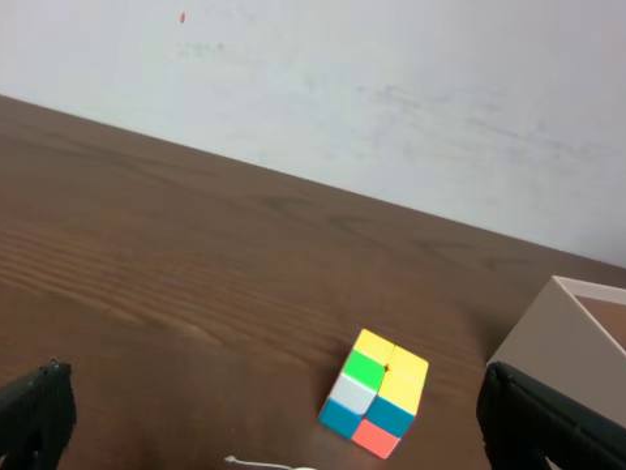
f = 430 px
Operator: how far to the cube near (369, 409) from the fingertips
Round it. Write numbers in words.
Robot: Nineteen centimetres
